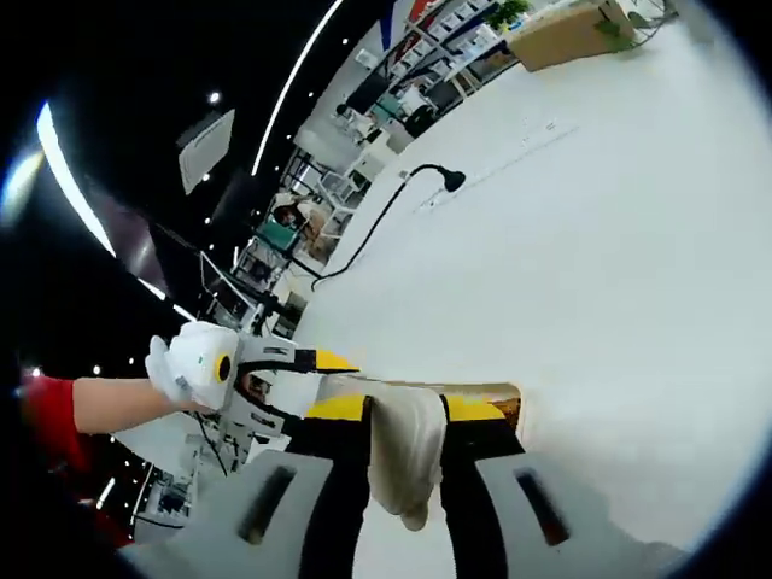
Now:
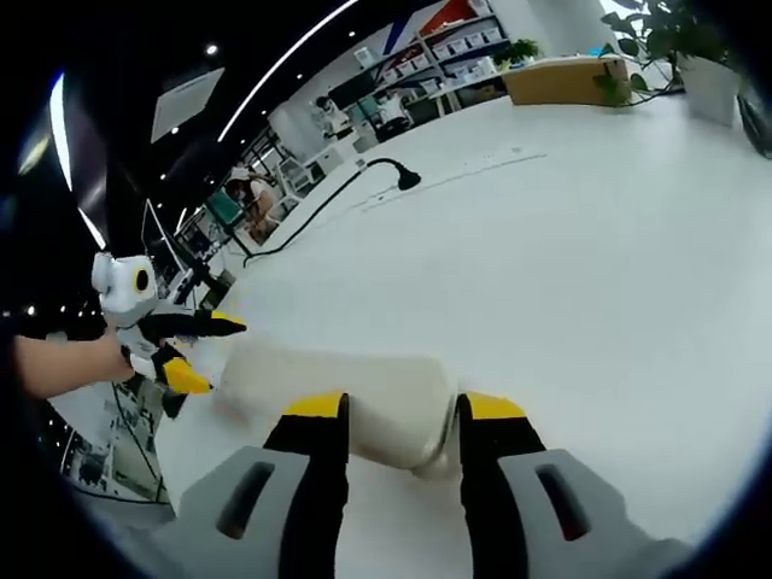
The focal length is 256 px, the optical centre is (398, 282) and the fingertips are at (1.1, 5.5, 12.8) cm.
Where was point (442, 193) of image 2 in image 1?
[489, 188]
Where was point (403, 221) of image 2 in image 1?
[459, 223]
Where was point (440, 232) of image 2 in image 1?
[499, 231]
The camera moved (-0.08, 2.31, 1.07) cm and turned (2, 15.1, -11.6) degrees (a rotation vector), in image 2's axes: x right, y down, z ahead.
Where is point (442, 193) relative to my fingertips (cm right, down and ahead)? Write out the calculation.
In image 1: (489, 188)
Lens distortion: too large to triangulate
Estimated depth ≈ 31.6 cm
Right of the camera ≈ 5.7 cm
Down from the camera ≈ -11.6 cm
From the fingertips = (right, down, depth) − fingertips = (5.7, -11.6, 31.6) − (1.1, 5.5, 12.8) = (4.6, -17.1, 18.8) cm
Between the fingers? no
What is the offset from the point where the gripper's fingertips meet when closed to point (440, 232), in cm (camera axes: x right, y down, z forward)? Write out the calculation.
In image 1: (499, 231)
Lens distortion: small
Without the rotation = (499, 231) rotated by (-2, -15.1, 11.6) degrees = (434, 257)
Parallax in y = 257 − 232 = 25 px
Pixels from centre = 257 − 282 = -25 px
Depth = (focal length × move down − pixels from centre × move ahead) ÷ parallax = (256 × 2.31 − (-25) × 1.07) ÷ 25 = (591.36 − (-26.75)) ÷ 25 = 618.11 ÷ 25 = 24.7 cm
Right of the camera ≈ 4.2 cm
Down from the camera ≈ -5.0 cm
From the fingertips = (right, down, depth) − fingertips = (4.2, -5.0, 24.7) − (1.1, 5.5, 12.8) = (3.1, -10.5, 11.9) cm
Between the fingers? no
